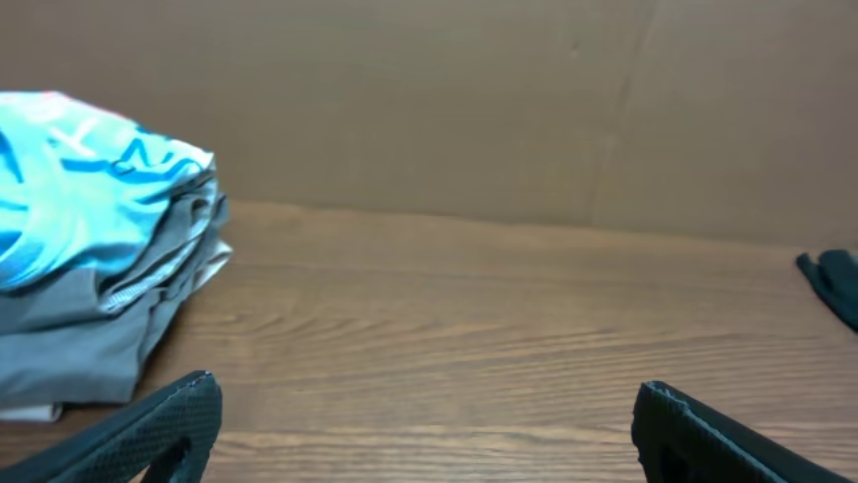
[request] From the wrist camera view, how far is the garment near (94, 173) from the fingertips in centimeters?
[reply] 34.5 centimeters
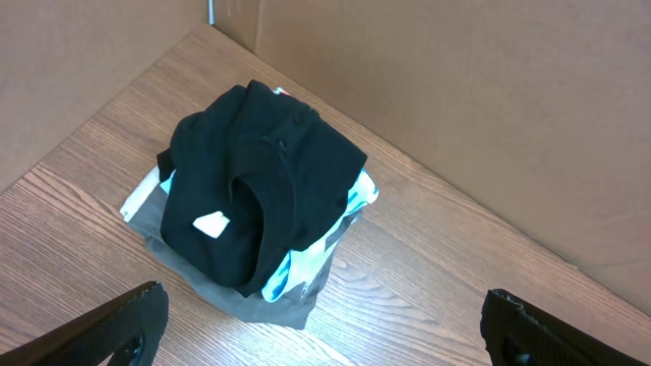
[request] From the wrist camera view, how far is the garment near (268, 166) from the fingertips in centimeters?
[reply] 26.2 centimeters
